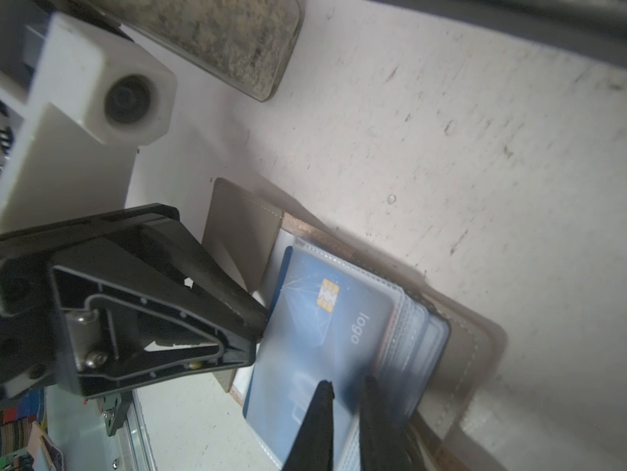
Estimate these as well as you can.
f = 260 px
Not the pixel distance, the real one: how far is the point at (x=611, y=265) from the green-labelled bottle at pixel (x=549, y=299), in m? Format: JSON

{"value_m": null}

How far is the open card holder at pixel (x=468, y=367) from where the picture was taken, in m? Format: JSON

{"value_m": 0.076}

